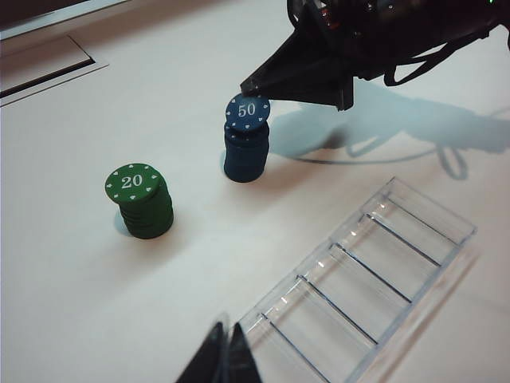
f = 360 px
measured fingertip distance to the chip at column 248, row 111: 23 cm
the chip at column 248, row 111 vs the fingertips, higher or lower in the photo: higher
